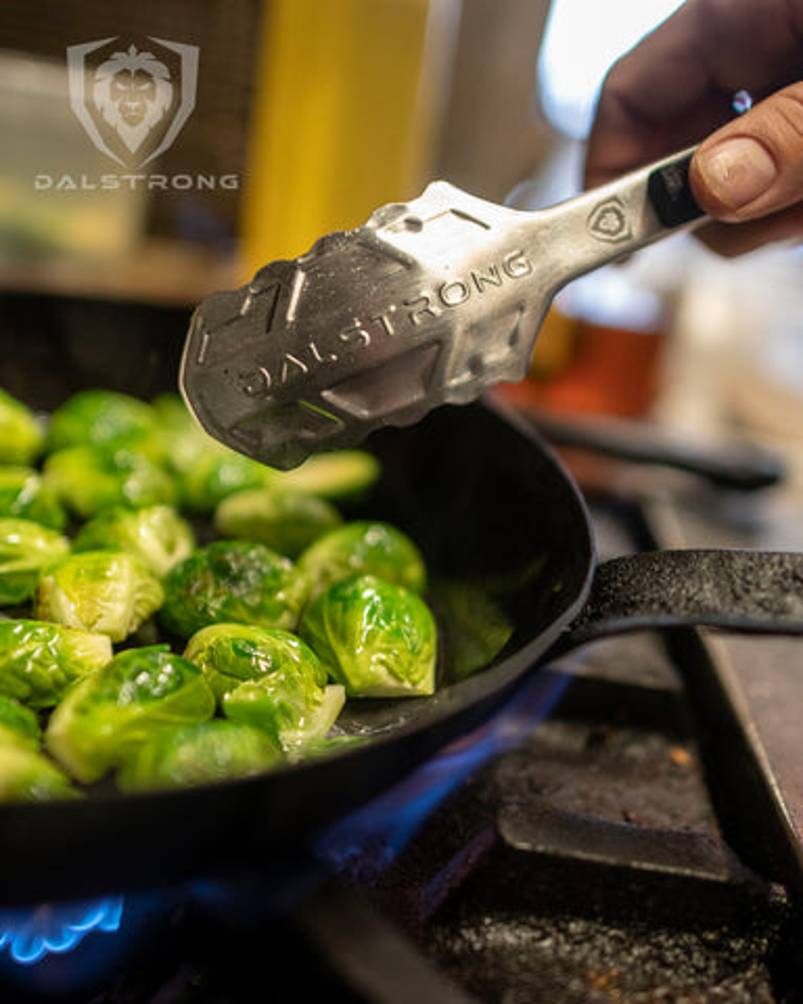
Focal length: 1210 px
> For this image, is the camera closer to the green vegetable @ column 124, row 710 or not, when compared with point column 147, row 63? Return JSON.
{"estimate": true}
> Find the distance between the stainless steel tongs @ column 406, row 310 and the camera. Give it in centimetres. Return JSON.
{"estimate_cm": 24.6}
> Looking at this photo, what's the depth of point column 369, row 708? Give it in centimetres. Return JSON.
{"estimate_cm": 27.5}
> Taking 20 cm as the threshold, is point column 383, row 346 beyond it from the camera? Return JSON.
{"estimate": true}
> Could you estimate how far point column 258, row 381 is from the camera? Give it in centimetres. Return JSON.
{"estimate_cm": 25.1}
> Not the pixel distance, the real one: how far is the green vegetable @ column 124, row 710 from the stainless steel tongs @ column 406, row 310? Give it in centimetres. Return JSON.
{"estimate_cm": 9.7}
